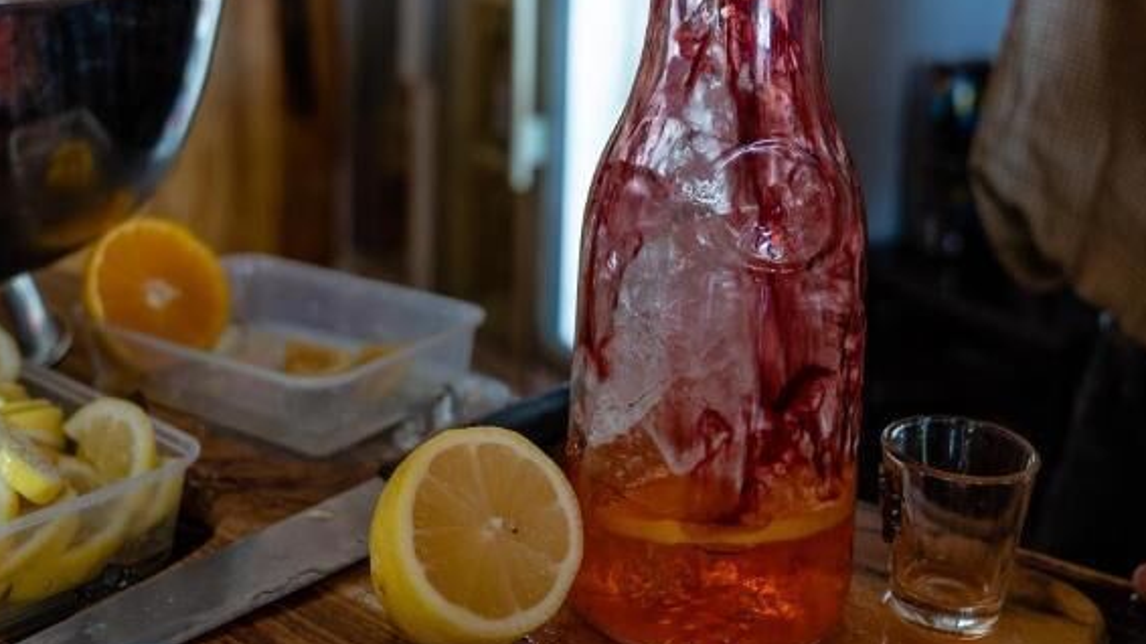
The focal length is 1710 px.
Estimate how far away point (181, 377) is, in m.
0.669
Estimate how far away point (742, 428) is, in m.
0.481
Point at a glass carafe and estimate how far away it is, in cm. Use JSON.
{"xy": [725, 235], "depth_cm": 48.5}
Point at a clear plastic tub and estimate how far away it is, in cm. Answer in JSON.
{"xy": [3, 549], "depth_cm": 49.8}
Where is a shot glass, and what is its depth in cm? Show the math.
Location: (952, 519)
Edges: (952, 632), (954, 418)
Size in the image = √((954 − 952)² + (632 − 418)²) = 214 px
True size ≈ 6.4 cm
Depth = focal length × true size / size in the image = 1710 × 6.4 / 214 = 51.1 cm
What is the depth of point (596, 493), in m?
0.500
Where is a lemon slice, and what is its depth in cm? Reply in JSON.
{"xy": [474, 541], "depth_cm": 48.7}
